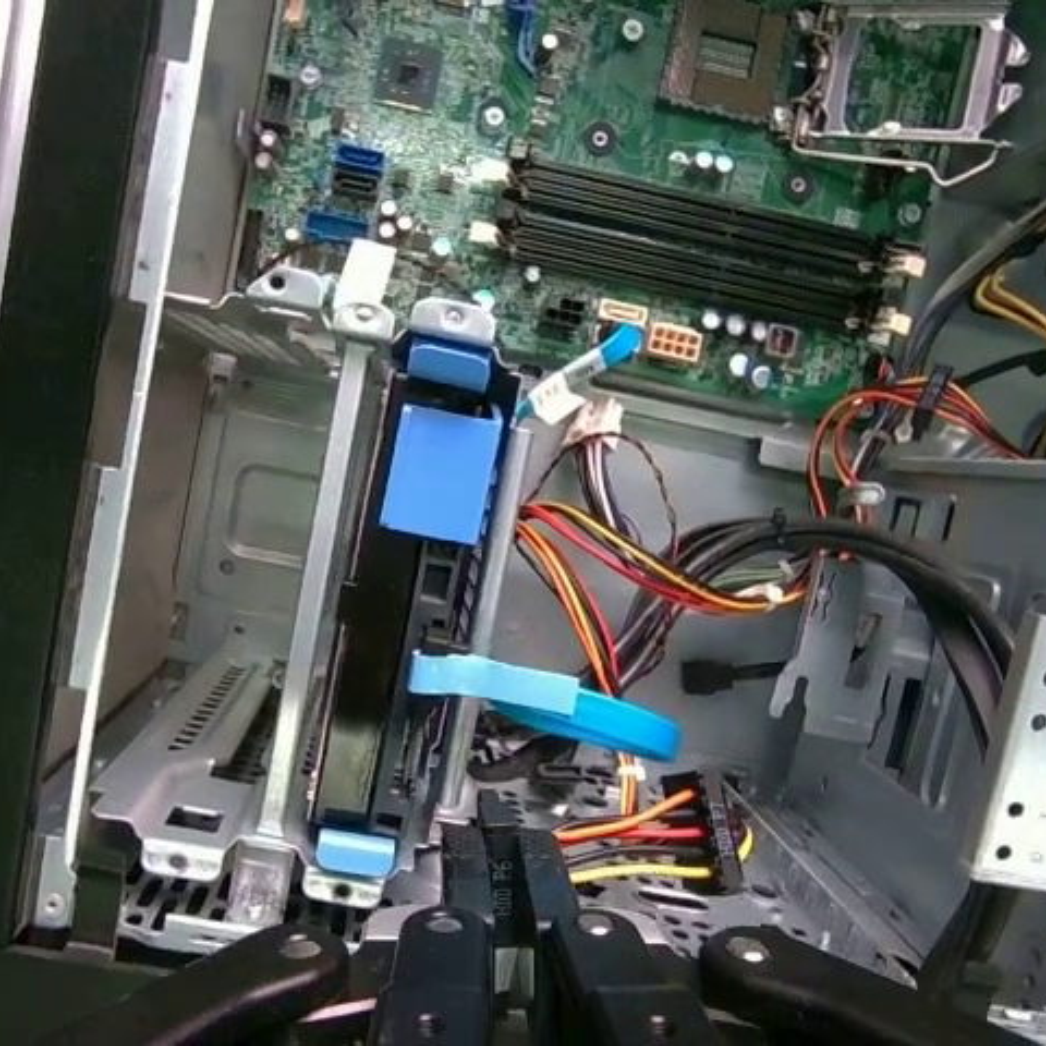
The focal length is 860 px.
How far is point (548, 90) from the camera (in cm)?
30.4
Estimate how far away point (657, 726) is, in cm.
18.1
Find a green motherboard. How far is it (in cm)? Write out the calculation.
Pixel: (454, 88)
Edges: (260, 119), (921, 233)
Size in pixels = √((921 − 260)² + (233 − 119)²) = 671 px
True size ≈ 24.2 cm
Distance from the camera = focal length × true size / size in pixels = 860 × 24.2 / 671 = 31.0 cm
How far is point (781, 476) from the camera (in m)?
0.34
